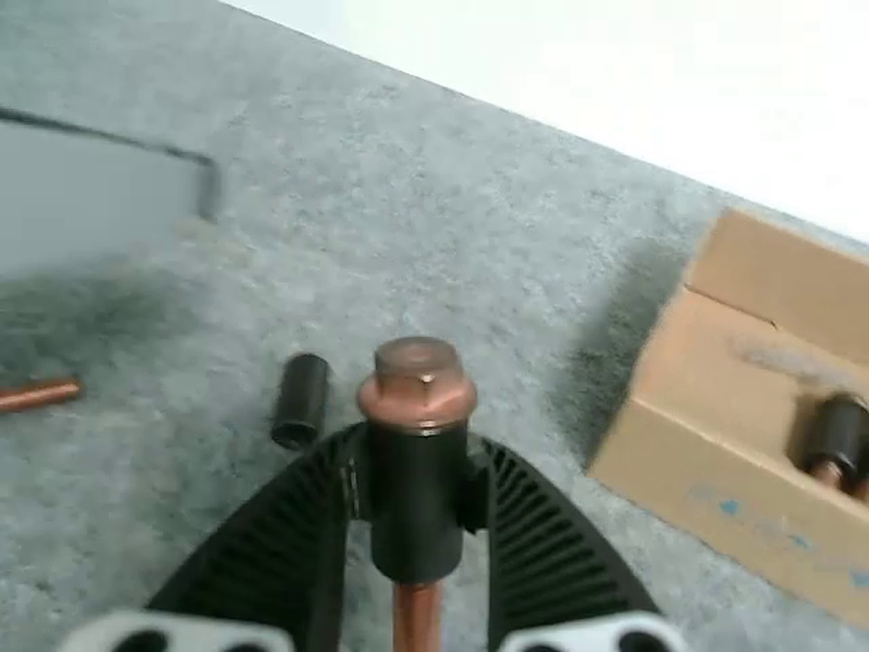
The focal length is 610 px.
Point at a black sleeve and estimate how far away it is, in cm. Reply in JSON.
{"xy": [414, 496], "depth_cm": 10.3}
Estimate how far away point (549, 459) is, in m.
0.240
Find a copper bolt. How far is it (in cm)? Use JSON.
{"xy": [417, 383], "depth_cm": 9.5}
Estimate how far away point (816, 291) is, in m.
0.300
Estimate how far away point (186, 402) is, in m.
0.233
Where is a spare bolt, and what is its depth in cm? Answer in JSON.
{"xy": [31, 394], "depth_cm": 21.9}
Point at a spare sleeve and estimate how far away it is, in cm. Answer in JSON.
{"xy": [299, 400], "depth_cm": 22.8}
